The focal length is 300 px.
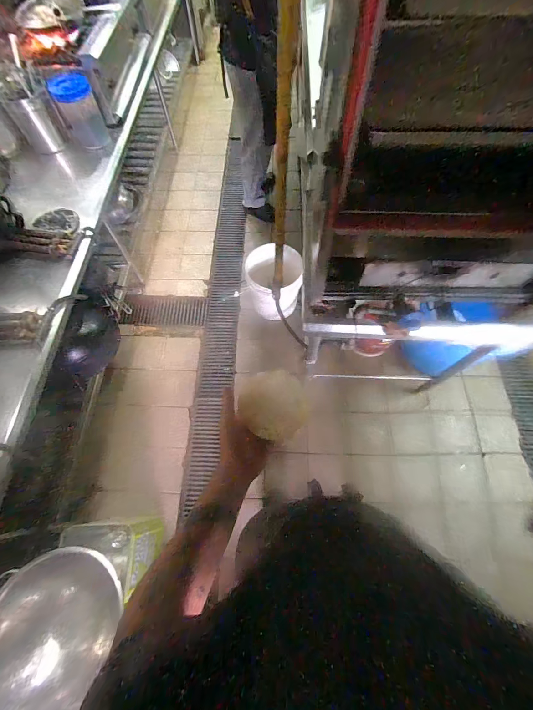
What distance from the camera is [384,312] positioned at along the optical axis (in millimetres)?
893

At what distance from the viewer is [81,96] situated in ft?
5.206

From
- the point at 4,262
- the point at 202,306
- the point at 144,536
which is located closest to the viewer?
the point at 144,536

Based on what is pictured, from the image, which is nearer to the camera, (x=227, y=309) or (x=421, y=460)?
(x=421, y=460)

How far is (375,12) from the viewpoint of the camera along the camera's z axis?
58.8cm

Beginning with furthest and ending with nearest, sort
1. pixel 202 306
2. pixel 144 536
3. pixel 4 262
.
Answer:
pixel 202 306 → pixel 4 262 → pixel 144 536

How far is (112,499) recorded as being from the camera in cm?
159.0

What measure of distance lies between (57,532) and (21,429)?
1.750ft

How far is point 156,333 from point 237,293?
60.3 centimetres

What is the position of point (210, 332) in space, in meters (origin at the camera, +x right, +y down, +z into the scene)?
(-0.364, -0.144, 1.950)

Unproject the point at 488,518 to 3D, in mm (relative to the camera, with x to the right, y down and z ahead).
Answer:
(1152, 851, 1556)

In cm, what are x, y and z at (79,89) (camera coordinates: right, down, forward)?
(-97.3, -138.4, 156.1)

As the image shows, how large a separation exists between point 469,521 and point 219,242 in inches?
89.75

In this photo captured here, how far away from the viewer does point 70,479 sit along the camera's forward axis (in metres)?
1.391

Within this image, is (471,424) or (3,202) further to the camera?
(471,424)

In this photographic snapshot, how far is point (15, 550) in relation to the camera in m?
1.068

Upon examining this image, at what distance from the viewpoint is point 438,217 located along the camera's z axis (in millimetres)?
780

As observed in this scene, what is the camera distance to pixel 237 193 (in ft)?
6.911

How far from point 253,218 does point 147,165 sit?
888mm

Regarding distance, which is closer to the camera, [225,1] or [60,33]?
[225,1]

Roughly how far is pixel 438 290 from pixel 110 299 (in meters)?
1.609

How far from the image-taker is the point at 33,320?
3.705 feet

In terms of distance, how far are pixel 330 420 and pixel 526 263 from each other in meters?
1.057
